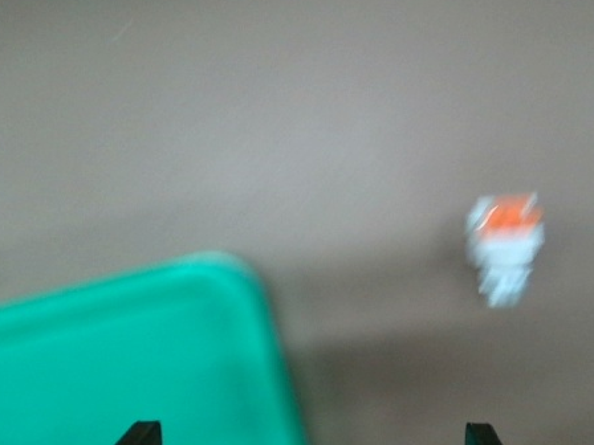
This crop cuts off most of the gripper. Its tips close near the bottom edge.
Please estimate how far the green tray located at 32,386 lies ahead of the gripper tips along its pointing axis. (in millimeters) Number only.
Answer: 186
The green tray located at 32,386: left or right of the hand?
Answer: left
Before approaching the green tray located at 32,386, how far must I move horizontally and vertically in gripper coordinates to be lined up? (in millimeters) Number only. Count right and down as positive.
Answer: -210, 56
